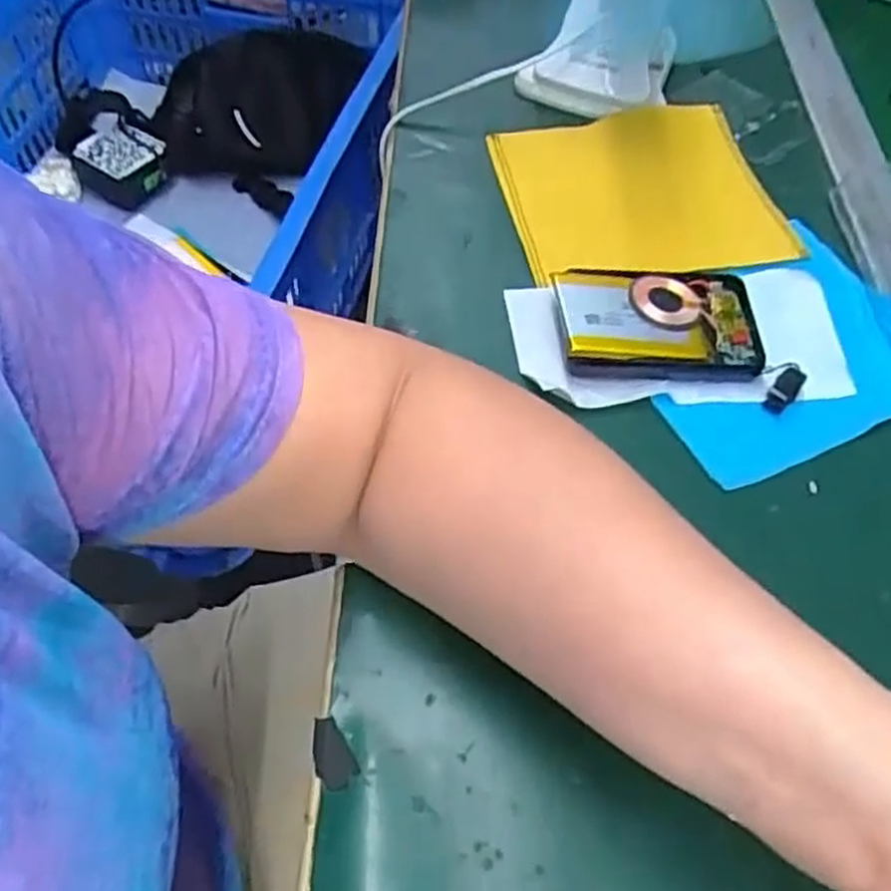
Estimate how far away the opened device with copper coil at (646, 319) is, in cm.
43.4
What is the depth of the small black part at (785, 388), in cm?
41.7
